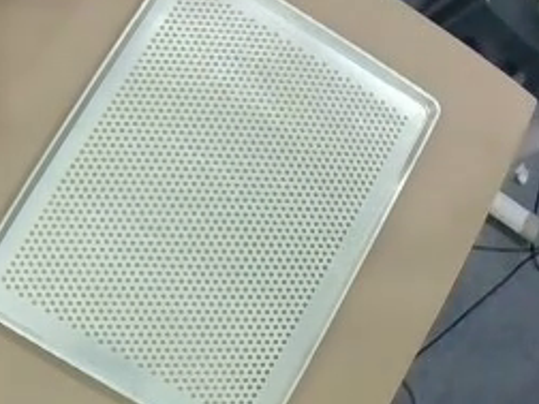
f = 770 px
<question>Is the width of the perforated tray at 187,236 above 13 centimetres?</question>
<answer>yep</answer>
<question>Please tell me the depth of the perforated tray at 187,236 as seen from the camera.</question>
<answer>71.4 centimetres from the camera.</answer>
